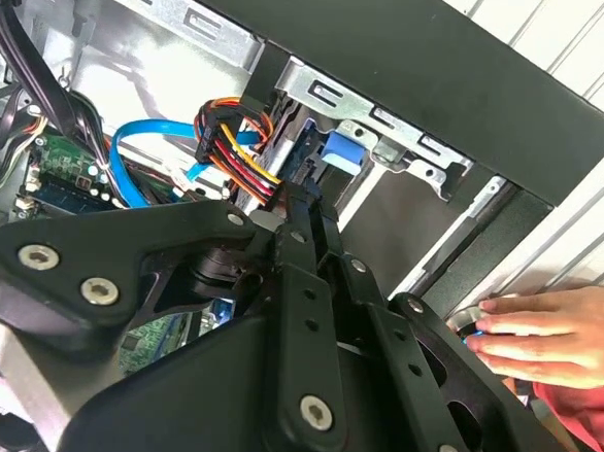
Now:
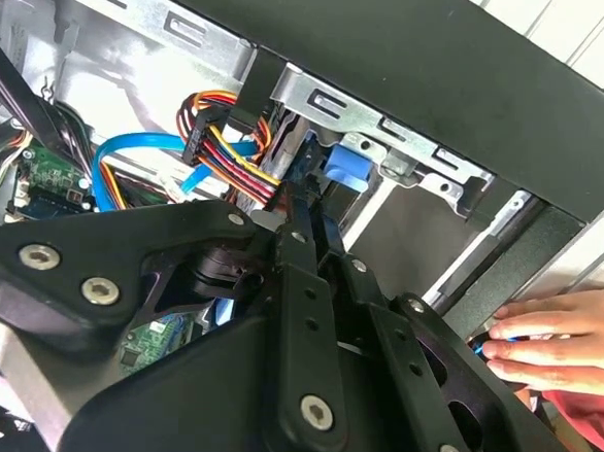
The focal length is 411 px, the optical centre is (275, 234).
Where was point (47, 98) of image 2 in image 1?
[64, 87]
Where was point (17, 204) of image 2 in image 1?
[28, 188]
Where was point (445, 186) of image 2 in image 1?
[430, 172]
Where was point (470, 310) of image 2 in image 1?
[451, 286]
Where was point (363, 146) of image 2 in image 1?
[357, 134]
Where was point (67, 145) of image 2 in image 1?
[82, 132]
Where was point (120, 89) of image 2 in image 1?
[129, 81]
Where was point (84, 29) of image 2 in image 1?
[98, 24]
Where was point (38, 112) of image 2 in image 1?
[60, 100]
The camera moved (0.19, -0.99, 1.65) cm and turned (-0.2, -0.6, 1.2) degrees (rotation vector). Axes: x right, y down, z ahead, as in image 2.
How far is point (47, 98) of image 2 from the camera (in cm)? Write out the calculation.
Same point in image 1: (64, 87)
Lens distortion: small
With the camera's turn undone = (64, 87) rotated by (0.2, 0.6, -1.2) degrees = (66, 91)
Disparity in x = 66 - 47 = 19 px
Pixels from centre = 66 - 275 = -209 px
Depth = (focal length × move right - pixels from centre × move ahead) / disparity = (411 × 0.19 - (-209) × 1.65) / 19 = (78.09 - (-344.85)) / 19 = 422.94 / 19 = 22.3 cm
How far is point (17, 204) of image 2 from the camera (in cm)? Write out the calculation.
Same point in image 1: (28, 188)
Lens distortion: small
With the camera's turn undone = (28, 188) rotated by (0.2, 0.6, -1.2) degrees = (33, 192)
Disparity in x = 33 - 17 = 16 px
Pixels from centre = 33 - 275 = -242 px
Depth = (focal length × move right - pixels from centre × move ahead) / disparity = (411 × 0.19 - (-242) × 1.65) / 16 = (78.09 - (-399.3)) / 16 = 477.39 / 16 = 29.8 cm
